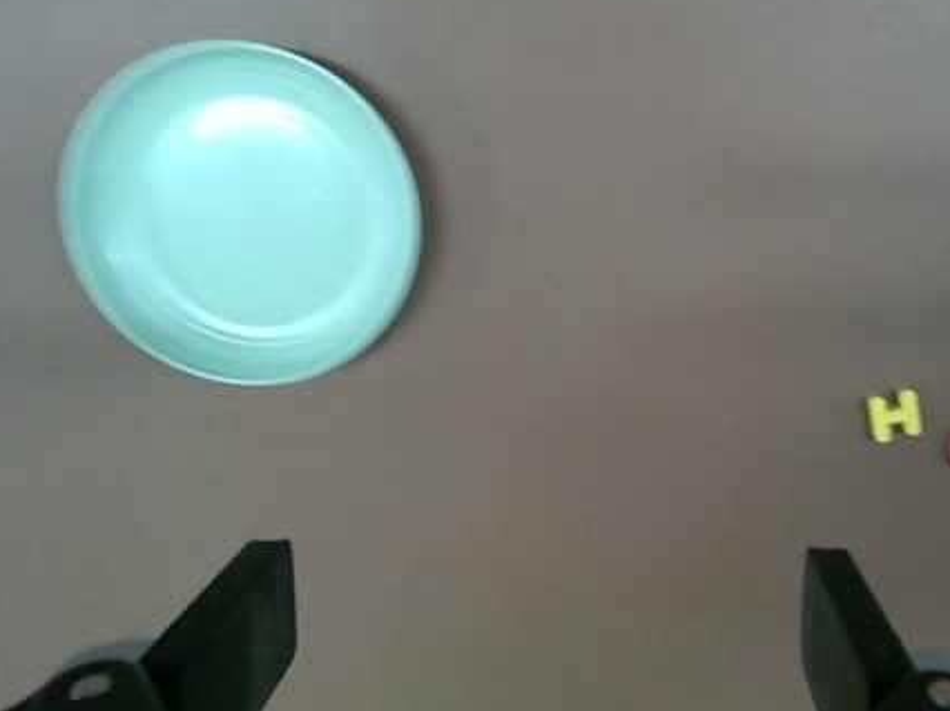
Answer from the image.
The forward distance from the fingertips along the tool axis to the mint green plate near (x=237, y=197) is three hundred fifty-four millimetres.
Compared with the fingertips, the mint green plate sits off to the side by two hundred eight millimetres to the left.
